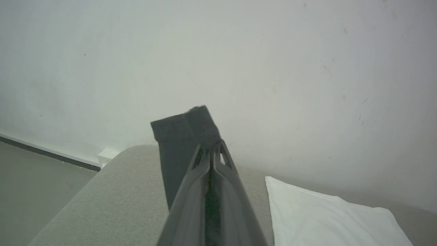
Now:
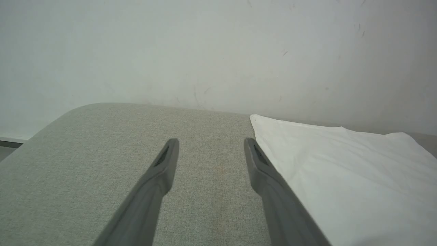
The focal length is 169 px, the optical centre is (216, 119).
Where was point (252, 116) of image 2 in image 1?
[266, 178]
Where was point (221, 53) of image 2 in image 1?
[247, 119]
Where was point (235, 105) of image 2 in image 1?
[251, 157]
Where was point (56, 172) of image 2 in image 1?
[130, 214]
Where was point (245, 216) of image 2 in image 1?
out of view
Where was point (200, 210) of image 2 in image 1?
out of view
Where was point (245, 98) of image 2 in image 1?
[261, 154]
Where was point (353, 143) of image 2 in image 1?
[344, 215]
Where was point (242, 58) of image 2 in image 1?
[263, 125]
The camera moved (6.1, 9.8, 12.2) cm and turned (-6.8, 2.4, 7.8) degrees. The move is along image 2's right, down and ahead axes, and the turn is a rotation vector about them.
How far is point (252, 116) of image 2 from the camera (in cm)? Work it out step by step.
Same point in image 1: (266, 178)
Lens distortion: small
Without the rotation = (266, 178) rotated by (6.8, -2.4, -7.8) degrees = (263, 149)
Shift in y = 149 - 116 = 33 px
Pixels from centre = 149 - 119 = 30 px
Depth = (focal length * move down - pixels from centre * move ahead) / shift = (169 * 9.8 - 30 * 12.2) / 33 = (1656.2 - 366) / 33 = 1290.2 / 33 = 39.1 cm
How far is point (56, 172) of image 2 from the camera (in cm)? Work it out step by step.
Same point in image 1: (130, 214)
Lens distortion: too large to triangulate
Depth ~ 22.5 cm
